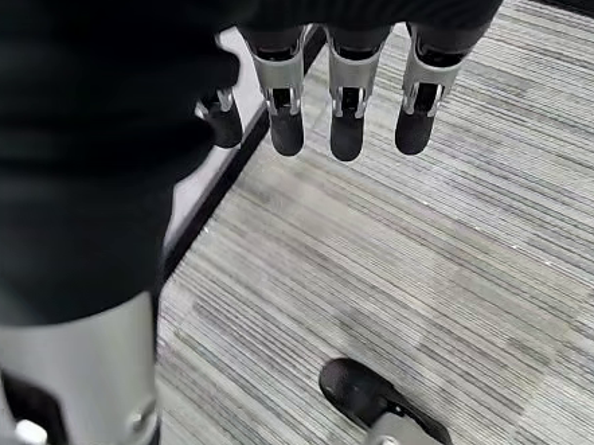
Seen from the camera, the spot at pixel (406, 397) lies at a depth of 0.558 meters.
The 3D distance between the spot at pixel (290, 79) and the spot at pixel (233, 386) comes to 0.585 meters.
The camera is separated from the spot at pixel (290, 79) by 0.152 meters.
